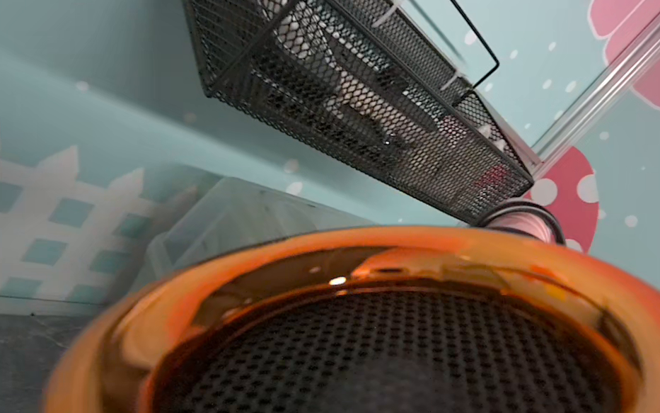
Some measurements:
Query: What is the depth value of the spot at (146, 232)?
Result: 0.547 m.
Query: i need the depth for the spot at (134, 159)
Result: 0.483 m.
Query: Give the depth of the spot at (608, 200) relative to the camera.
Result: 0.731 m.
